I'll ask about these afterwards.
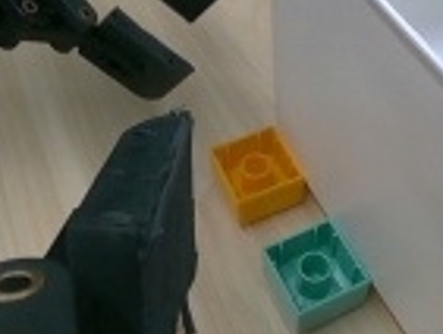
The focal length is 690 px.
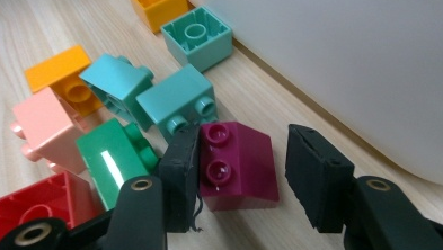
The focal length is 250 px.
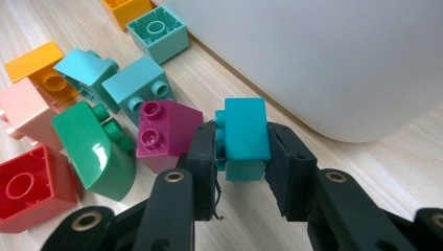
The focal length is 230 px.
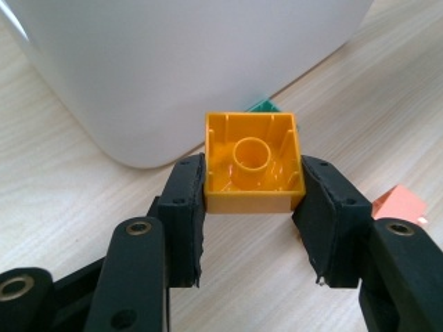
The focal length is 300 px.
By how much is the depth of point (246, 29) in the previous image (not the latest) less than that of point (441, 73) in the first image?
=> 4.2 centimeters.
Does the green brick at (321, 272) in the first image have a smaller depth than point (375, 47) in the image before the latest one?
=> No.
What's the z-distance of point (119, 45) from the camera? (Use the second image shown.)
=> Approximately 17.9 centimeters.
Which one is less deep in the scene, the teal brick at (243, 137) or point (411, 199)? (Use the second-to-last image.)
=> The teal brick at (243, 137).
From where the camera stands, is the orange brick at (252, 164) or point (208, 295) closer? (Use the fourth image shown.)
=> The orange brick at (252, 164).
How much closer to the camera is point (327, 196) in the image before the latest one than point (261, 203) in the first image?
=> 23.1 centimeters.
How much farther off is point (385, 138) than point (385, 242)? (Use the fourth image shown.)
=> Approximately 16.4 centimeters.
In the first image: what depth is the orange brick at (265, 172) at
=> Approximately 29.4 centimeters.
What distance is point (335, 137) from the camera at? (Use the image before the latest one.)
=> Approximately 11.9 centimeters.
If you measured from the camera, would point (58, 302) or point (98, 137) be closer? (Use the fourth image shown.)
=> Point (58, 302).
